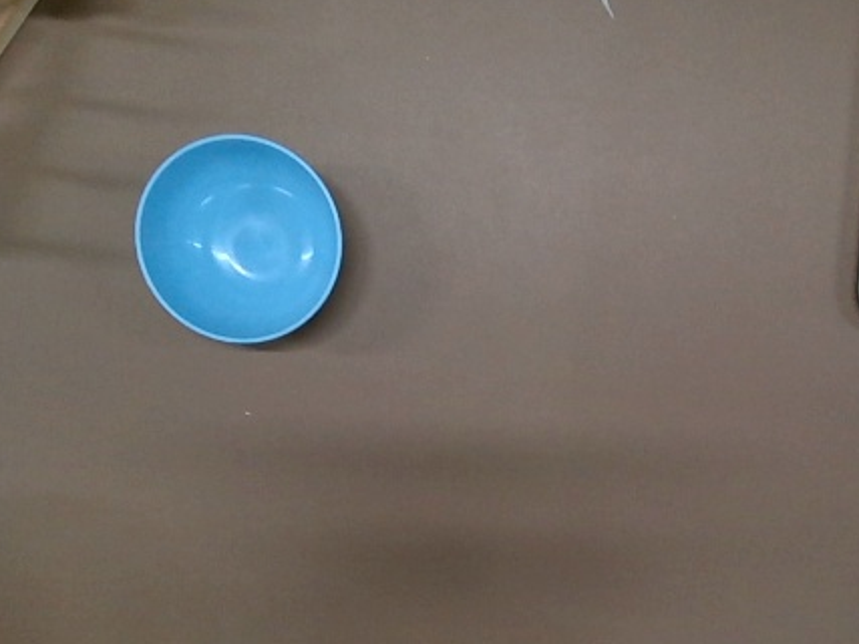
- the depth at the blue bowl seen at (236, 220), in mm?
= 540
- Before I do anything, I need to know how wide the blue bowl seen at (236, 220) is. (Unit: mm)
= 132
